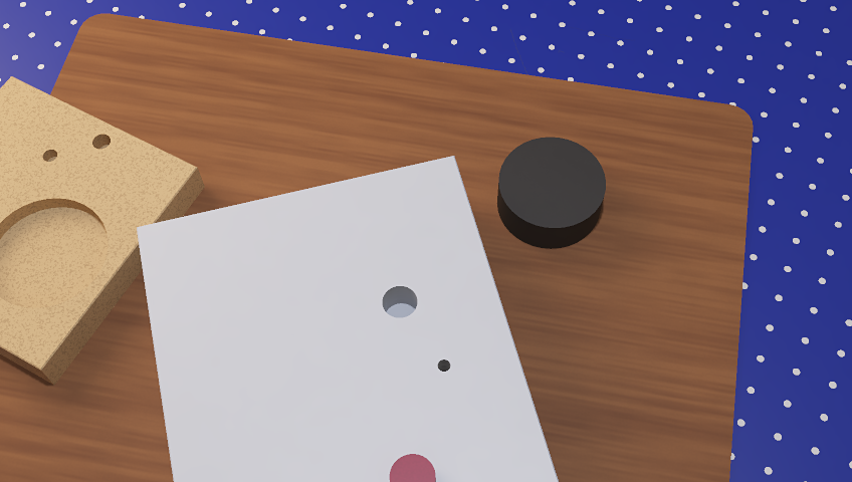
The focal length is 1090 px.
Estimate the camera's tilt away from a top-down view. 29°.
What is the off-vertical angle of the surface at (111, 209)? 90°.
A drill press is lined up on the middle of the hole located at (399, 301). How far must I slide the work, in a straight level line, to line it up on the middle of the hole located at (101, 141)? 15.7 cm.
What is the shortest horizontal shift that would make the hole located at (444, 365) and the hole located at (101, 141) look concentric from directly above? 18.5 cm.
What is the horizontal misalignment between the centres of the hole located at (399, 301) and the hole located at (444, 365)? 3.0 cm.
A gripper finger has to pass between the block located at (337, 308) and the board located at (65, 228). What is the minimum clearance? 0.7 cm.
